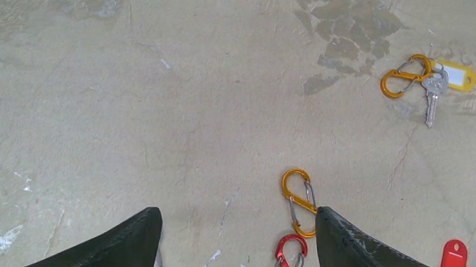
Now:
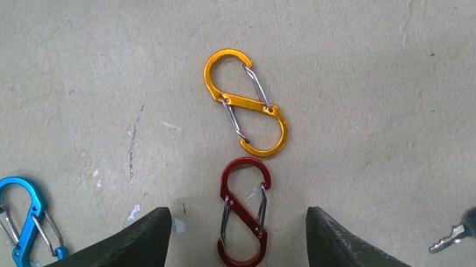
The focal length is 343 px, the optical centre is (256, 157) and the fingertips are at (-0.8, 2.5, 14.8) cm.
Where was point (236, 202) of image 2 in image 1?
[284, 260]
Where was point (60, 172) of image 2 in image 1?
[174, 217]
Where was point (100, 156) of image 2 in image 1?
[204, 213]
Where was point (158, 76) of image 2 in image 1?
[252, 172]
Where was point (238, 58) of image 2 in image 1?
[301, 174]
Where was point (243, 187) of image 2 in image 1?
[288, 252]
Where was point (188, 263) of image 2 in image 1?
out of view
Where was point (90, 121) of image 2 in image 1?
[203, 189]
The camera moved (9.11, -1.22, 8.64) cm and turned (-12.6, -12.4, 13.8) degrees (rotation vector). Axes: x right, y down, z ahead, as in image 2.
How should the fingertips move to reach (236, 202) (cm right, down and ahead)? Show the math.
Match in image 1: (284, 260)
Lens distortion: small
Corrected for the turn = (284, 260) rotated by (12.6, 12.4, -13.8) degrees = (374, 166)
Shift in x = 374 - 236 = 138 px
Pixels from centre = 374 - 256 = 118 px
Depth = (focal length * move right - pixels from centre * move ahead) / shift = (343 * 9.11 - 118 * 8.64) / 138 = (3124.73 - 1019.52) / 138 = 2105.21 / 138 = 15.3 cm
Right of the camera = (x - centre x) * depth / focal length = (236 - 256) * 15.3 / 343 = -0.9 cm
Down from the camera = (y - centre y) * depth / focal length = (202 - 157) * 15.3 / 343 = 2.0 cm
From the fingertips = (right, down, depth) - fingertips = (-0.9, 2.0, 15.3) - (-0.8, 2.5, 14.8) = (-0.1, -0.5, 0.5) cm
Between the fingers? maybe
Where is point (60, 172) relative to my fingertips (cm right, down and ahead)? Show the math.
Match in image 1: (174, 217)
Lens distortion: small
Corrected for the turn = (174, 217) rotated by (12.6, 12.4, -13.8) degrees = (257, 149)
Shift in x = 257 - 60 = 197 px
Pixels from centre = 257 - 256 = 1 px
Depth = (focal length * move right - pixels from centre * move ahead) / shift = (343 * 9.11 - 1 * 8.64) / 197 = (3124.73 - 8.64) / 197 = 3116.09 / 197 = 15.8 cm
Right of the camera ~ -9.2 cm
Down from the camera ~ 0.7 cm
From the fingertips = (right, down, depth) - fingertips = (-9.2, 0.7, 15.8) - (-0.8, 2.5, 14.8) = (-8.4, -1.8, 1.0) cm
Between the fingers? no
